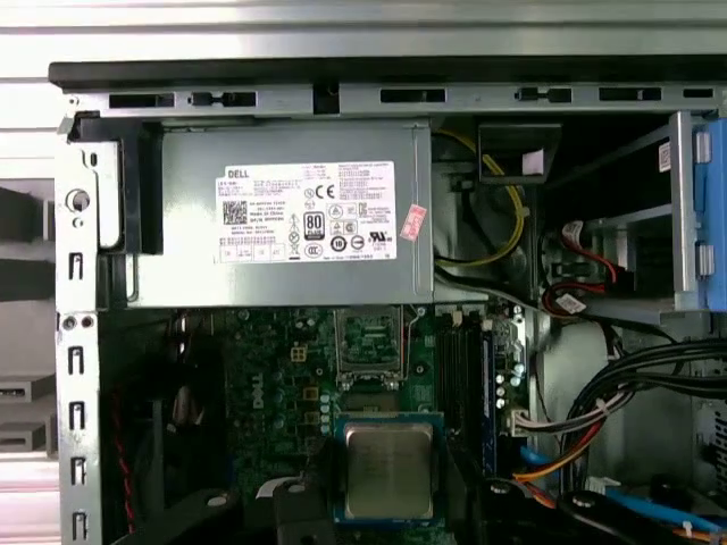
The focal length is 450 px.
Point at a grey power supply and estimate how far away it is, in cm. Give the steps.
Position in the image: (285, 217)
Edge pixels: (280, 122), (281, 305)
Span in pixels = sqrt((281 - 280)**2 + (305 - 122)**2) = 183 px
True span ~ 7.9 cm
Depth = focal length * true span / span in pixels = 450 * 7.9 / 183 = 19.4 cm
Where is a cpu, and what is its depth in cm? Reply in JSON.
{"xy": [389, 468], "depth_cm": 14.7}
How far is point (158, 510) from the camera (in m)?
0.192
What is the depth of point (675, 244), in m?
0.195
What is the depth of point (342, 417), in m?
0.151
